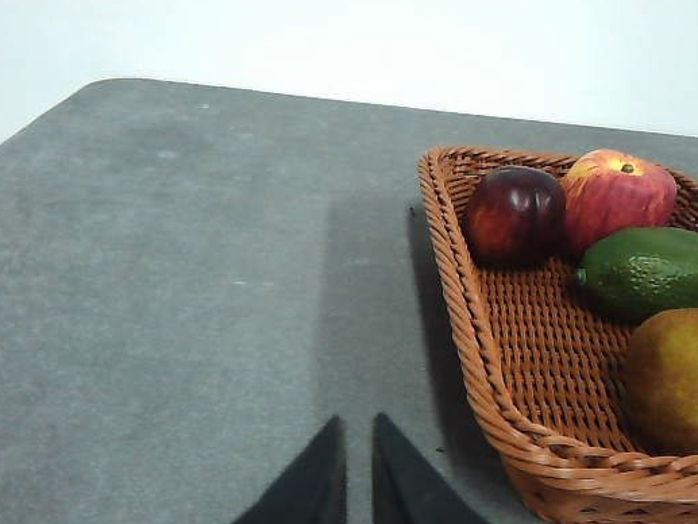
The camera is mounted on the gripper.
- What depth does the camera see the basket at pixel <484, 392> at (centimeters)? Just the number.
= 21.9
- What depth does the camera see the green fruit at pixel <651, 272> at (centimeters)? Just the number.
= 32.8
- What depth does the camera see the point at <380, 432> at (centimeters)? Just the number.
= 11.2
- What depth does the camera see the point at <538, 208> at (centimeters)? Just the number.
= 37.2
